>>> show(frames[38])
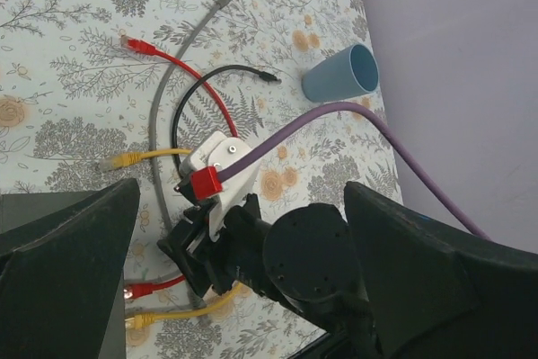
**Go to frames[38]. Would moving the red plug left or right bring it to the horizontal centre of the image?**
right

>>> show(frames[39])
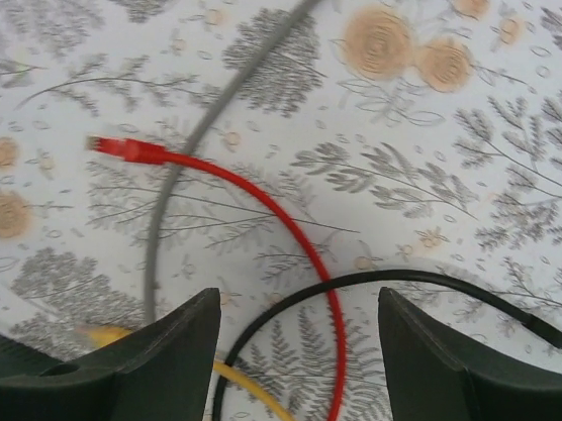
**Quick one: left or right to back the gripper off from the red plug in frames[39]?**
right

